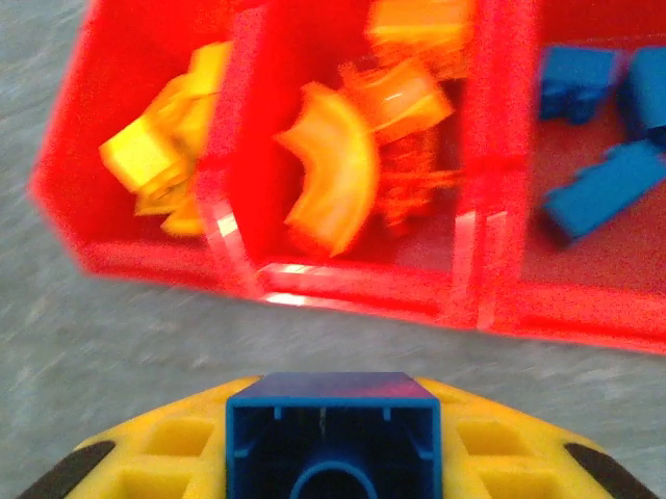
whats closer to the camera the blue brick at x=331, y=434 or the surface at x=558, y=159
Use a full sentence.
Comparing how far the blue brick at x=331, y=434 and the surface at x=558, y=159 are from the camera, the nearer is the blue brick at x=331, y=434.
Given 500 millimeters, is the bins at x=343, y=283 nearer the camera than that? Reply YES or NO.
YES
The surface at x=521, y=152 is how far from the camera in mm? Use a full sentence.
In camera coordinates, the surface at x=521, y=152 has a depth of 144 millimeters.
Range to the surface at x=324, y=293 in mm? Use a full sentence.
The surface at x=324, y=293 lies at roughly 201 millimeters from the camera.
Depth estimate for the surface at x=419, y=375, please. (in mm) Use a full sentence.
The camera is separated from the surface at x=419, y=375 by 212 millimeters.
